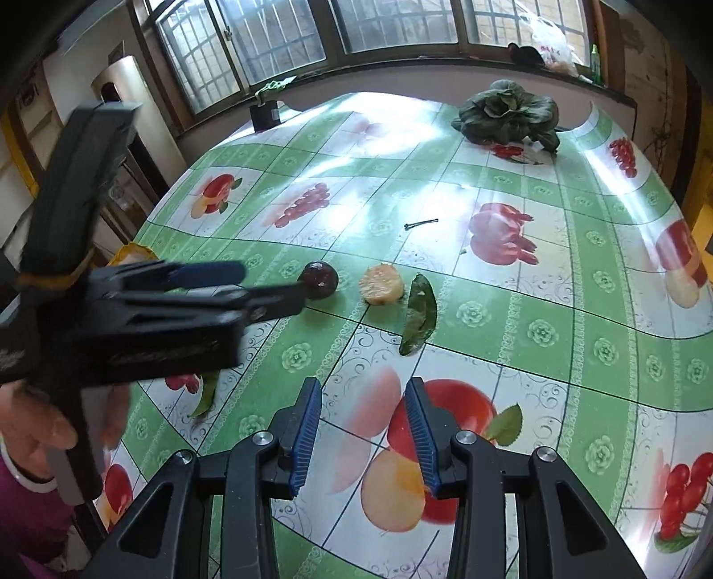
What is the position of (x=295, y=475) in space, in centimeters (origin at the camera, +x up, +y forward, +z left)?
(-4.6, 6.9, 1.8)

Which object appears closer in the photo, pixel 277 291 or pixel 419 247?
pixel 277 291

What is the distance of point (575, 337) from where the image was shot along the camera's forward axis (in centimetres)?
14.0

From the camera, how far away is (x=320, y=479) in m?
0.132

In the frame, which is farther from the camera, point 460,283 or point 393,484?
point 460,283

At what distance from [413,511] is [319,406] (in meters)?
0.075

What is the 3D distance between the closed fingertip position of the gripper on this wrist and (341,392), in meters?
0.035

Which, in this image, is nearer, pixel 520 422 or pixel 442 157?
pixel 520 422

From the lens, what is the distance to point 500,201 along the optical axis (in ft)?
0.760

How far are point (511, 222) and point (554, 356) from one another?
134mm

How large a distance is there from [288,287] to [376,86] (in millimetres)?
1290

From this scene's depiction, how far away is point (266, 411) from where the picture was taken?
0.536 feet

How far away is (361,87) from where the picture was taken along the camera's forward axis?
0.937 meters

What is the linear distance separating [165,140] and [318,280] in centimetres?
209.2

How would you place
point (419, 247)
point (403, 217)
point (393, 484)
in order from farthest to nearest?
point (403, 217)
point (419, 247)
point (393, 484)

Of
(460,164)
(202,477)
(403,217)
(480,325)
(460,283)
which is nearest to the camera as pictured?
(202,477)

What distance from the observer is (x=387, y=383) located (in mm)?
158

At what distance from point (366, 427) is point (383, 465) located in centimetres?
2.4

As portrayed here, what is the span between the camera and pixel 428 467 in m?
0.075

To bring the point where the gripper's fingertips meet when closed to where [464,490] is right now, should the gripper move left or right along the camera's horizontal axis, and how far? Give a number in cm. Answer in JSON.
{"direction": "right", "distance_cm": 3.0}

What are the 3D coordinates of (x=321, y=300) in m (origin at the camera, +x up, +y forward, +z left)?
(0.012, 0.206, 0.028)

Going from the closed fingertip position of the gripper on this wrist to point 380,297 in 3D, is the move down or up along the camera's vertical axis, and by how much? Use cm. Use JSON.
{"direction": "up", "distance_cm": 4.9}

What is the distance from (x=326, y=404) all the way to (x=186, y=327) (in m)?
0.102

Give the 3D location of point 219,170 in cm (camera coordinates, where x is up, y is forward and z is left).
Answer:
(25.3, 38.3, 24.1)

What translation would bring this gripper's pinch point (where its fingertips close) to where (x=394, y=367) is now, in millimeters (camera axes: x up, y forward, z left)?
(6, 33, -20)

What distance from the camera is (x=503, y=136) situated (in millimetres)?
296

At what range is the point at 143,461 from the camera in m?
0.153
